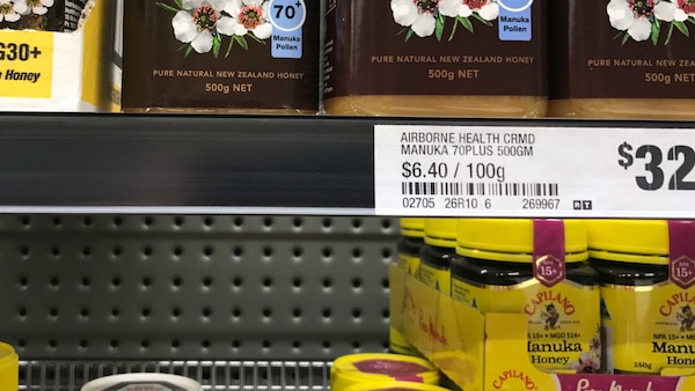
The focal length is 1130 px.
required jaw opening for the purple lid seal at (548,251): 14 millimetres
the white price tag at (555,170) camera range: 388 millimetres
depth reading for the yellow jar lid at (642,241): 508 millimetres
